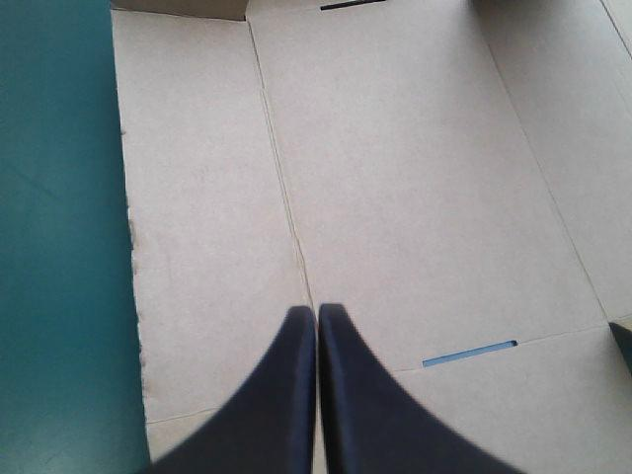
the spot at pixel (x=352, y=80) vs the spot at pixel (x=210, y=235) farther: the spot at pixel (x=352, y=80)
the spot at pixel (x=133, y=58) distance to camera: 368 millimetres
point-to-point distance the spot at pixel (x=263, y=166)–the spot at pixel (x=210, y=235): 60 millimetres
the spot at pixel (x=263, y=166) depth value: 335 millimetres
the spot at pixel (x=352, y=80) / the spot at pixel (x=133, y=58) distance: 164 millimetres
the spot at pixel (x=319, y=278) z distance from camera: 306 millimetres
